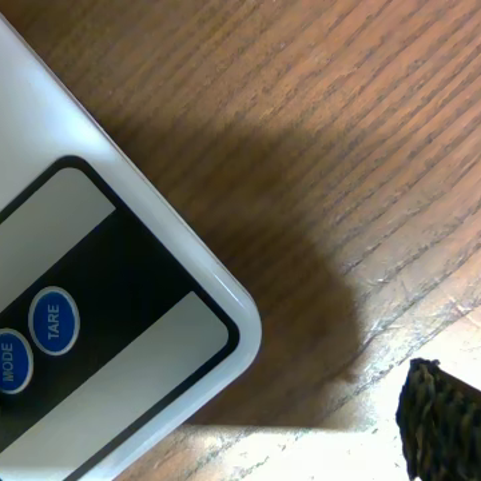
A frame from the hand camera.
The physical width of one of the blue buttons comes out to 1.1 cm.
